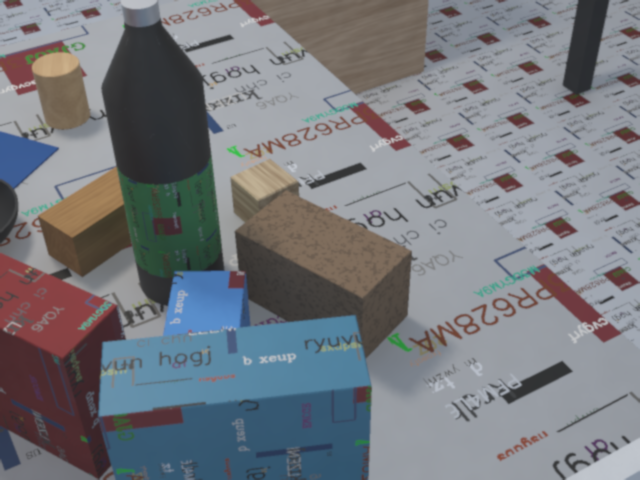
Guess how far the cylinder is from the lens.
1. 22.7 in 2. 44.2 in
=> 2. 44.2 in
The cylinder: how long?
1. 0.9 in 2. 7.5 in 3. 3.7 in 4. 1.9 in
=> 3. 3.7 in
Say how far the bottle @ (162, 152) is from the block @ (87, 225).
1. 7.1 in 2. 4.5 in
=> 1. 7.1 in
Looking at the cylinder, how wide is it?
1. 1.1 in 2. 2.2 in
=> 2. 2.2 in
